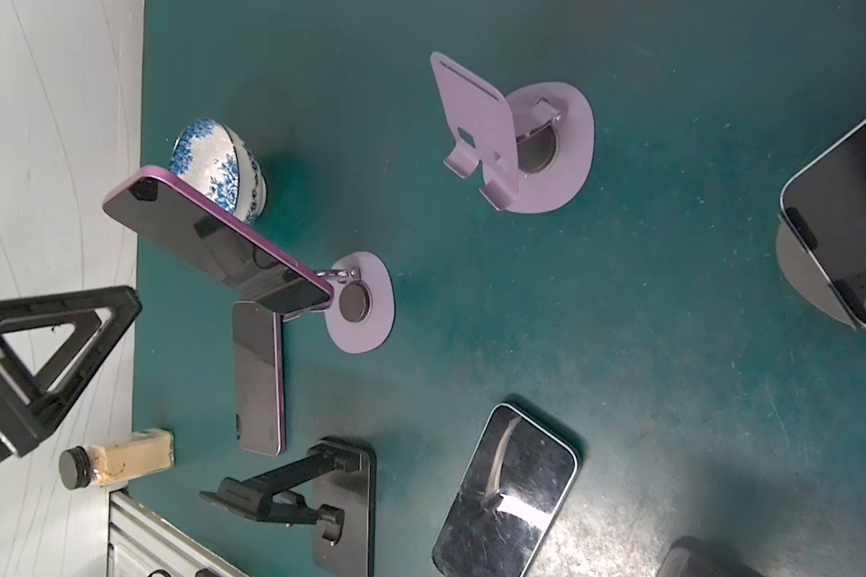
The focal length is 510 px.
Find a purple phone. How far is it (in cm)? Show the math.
Position in the image: (157, 205)
Opposite edges: (122, 183), (321, 308)
Size in pixels = √((321 - 122)² + (308 - 183)²) = 235 px
True size ≈ 15.4 cm
Distance = focal length · true size / size in pixels = 510 · 15.4 / 235 = 33.4 cm
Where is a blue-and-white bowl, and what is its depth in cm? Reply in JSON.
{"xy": [213, 161], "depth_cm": 49.0}
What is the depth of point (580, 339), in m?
0.35
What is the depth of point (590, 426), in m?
0.35
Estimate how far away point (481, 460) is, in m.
0.39
